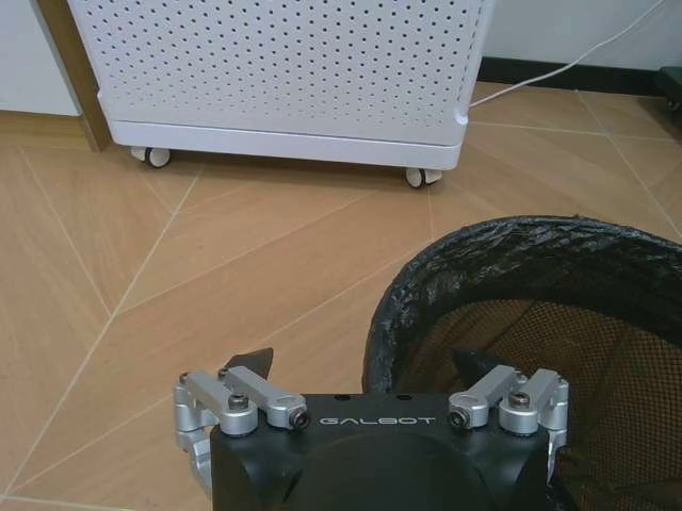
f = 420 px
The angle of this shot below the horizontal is 46 deg.
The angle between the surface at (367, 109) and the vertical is 1 deg.
